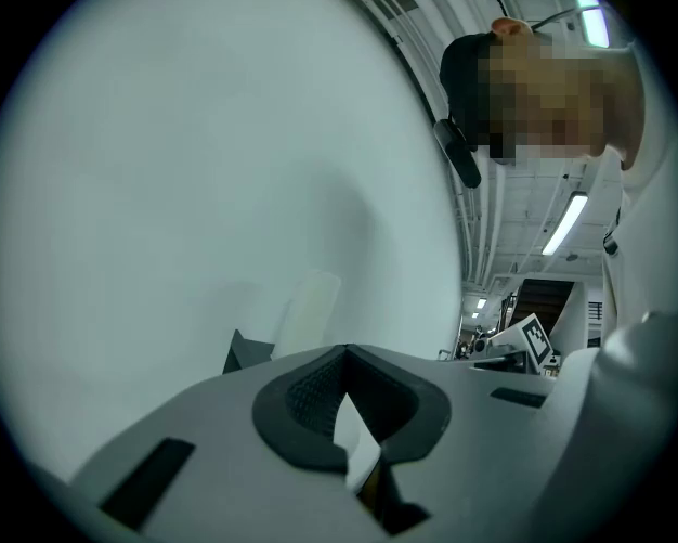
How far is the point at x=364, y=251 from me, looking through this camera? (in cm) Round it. 33
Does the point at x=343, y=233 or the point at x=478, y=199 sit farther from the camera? point at x=478, y=199
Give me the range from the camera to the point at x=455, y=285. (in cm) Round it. 187
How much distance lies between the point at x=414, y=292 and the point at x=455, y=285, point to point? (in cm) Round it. 178
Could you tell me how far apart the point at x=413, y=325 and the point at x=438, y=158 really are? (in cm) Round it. 120
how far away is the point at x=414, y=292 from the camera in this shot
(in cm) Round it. 59
